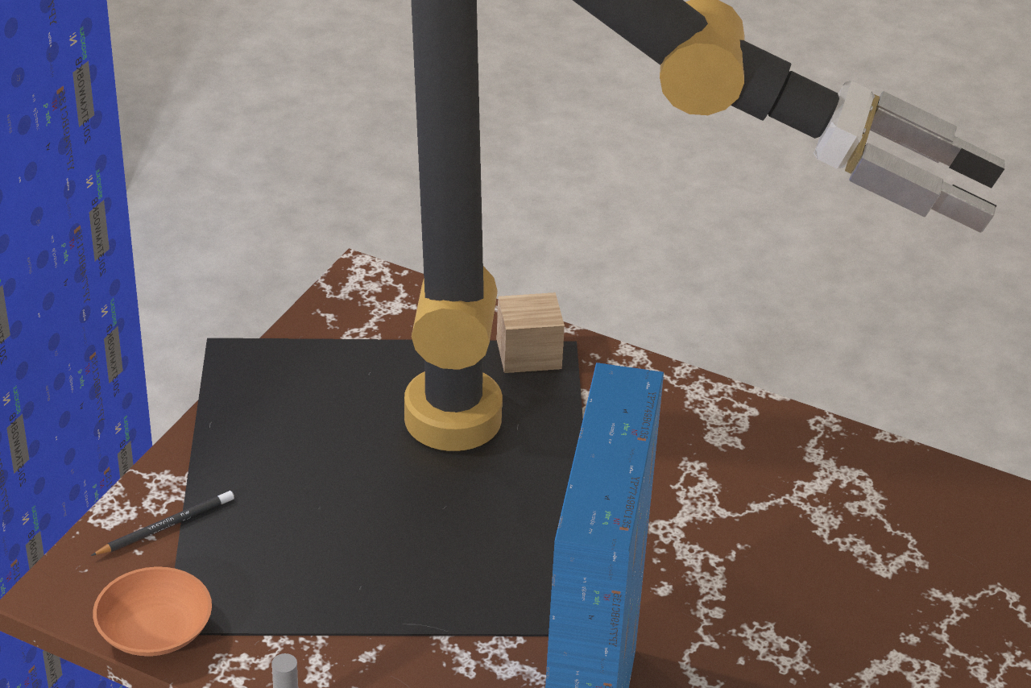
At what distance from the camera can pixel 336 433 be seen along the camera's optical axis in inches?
77.08

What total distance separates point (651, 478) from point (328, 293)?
2.058 feet

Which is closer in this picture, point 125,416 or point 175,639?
point 175,639

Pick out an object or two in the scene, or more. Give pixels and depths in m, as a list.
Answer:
- pen [166, 523]: 1.845 m
- block [530, 332]: 2.007 m

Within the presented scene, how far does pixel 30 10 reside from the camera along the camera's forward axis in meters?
2.055

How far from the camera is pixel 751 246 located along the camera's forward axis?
12.281 ft

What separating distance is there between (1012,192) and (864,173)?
89.83 inches

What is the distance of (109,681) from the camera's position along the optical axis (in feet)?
8.716

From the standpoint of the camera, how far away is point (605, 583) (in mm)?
1436

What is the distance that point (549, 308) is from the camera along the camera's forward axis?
202.9 centimetres

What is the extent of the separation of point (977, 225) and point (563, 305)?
1877mm

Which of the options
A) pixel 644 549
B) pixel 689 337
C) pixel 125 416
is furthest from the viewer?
pixel 689 337

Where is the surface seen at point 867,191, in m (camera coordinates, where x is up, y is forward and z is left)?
(0.287, 3.894, -0.662)

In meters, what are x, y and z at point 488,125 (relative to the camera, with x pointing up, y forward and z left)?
(0.425, 4.026, 0.052)

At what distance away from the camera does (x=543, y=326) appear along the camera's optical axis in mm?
2006

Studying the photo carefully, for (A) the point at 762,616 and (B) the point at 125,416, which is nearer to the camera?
(A) the point at 762,616

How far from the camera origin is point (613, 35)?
4.306 metres

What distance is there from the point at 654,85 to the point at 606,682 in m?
2.776
